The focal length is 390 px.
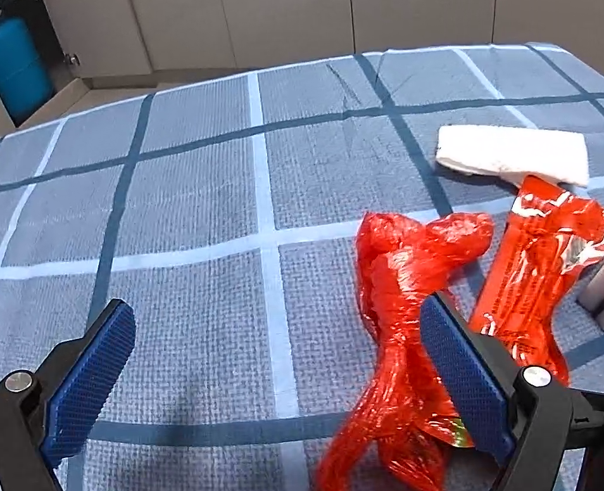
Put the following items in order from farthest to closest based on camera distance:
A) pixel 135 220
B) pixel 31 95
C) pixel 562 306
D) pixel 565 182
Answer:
pixel 31 95 > pixel 135 220 > pixel 565 182 > pixel 562 306

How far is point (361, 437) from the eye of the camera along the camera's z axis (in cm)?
13.4

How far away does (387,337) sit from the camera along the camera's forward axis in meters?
0.152

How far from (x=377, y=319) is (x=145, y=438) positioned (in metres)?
0.118

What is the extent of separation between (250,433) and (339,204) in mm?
135

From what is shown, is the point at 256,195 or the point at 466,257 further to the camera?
the point at 256,195

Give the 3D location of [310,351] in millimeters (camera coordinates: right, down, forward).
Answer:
(4, 48, 174)

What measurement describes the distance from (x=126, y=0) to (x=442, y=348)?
1.514m

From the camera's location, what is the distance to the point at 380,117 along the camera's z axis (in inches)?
10.87

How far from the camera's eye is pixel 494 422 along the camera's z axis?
0.070m

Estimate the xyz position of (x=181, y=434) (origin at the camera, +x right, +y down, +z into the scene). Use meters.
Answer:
(-0.051, 0.085, 0.154)

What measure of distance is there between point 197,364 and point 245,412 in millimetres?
34

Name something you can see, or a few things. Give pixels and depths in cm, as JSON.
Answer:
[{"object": "crumpled red plastic bag", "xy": [396, 317], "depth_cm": 15.2}, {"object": "white folded tissue", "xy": [509, 156], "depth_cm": 21.2}, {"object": "red wrapper", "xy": [541, 267], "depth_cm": 16.8}]

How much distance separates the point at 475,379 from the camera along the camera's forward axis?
81mm

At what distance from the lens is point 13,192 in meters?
0.279

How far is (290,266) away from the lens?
8.03 inches

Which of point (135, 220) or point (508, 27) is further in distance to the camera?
point (508, 27)

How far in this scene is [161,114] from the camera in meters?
0.321
